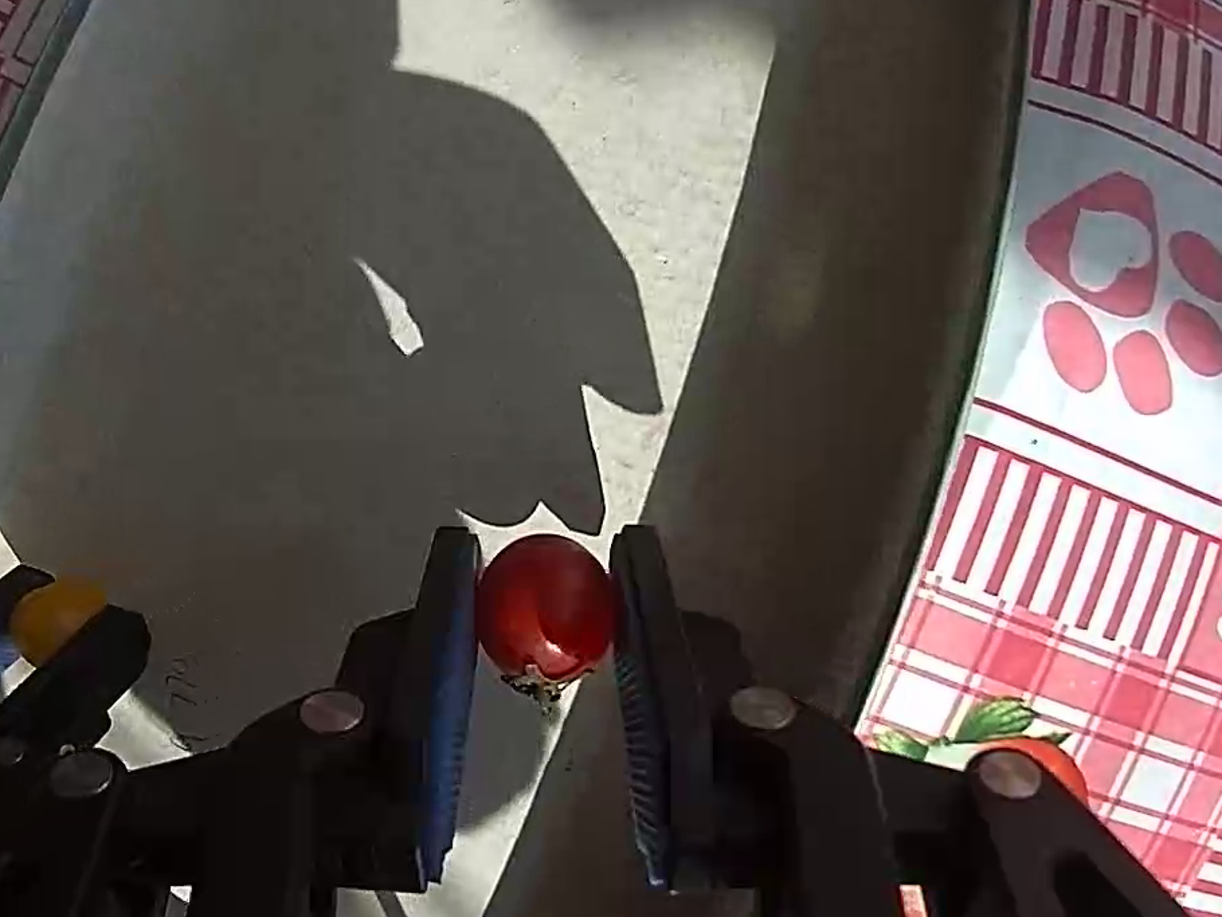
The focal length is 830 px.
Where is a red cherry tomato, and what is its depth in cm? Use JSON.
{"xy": [545, 607], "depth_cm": 10.9}
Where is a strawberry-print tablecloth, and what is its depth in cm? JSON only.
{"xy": [1166, 286], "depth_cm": 12.3}
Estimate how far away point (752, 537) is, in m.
0.135
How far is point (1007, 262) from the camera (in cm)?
13.4
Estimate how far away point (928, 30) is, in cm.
14.3
